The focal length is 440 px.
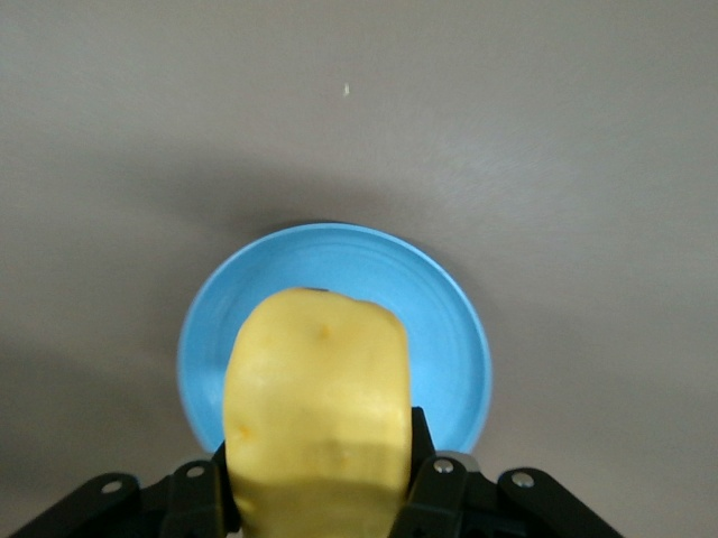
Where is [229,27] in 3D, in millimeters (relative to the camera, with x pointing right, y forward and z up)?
(-82, 267, 151)

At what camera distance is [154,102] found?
0.278 meters

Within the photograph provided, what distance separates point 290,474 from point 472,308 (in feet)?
0.585

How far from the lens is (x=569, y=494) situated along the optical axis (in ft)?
0.332

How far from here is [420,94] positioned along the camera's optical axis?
267 millimetres

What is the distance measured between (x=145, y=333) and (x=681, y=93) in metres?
0.379

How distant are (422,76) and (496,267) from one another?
128 mm

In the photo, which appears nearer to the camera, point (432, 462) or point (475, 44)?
point (432, 462)

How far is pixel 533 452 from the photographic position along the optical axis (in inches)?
11.89

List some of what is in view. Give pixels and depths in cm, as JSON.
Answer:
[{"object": "yellow potato", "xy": [316, 409], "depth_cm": 11.9}]

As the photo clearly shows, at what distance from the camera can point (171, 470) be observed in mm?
322

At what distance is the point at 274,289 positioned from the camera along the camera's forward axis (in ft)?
0.934

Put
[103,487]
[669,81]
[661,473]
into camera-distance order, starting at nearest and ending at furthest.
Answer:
[103,487], [669,81], [661,473]

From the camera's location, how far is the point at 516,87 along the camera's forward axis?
0.263 metres

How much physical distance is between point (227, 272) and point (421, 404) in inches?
6.09

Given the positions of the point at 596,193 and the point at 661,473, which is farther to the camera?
the point at 661,473

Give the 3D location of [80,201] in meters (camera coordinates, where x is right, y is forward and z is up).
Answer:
(-0.191, 0.292, 0.047)

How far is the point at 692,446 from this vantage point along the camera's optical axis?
0.965ft
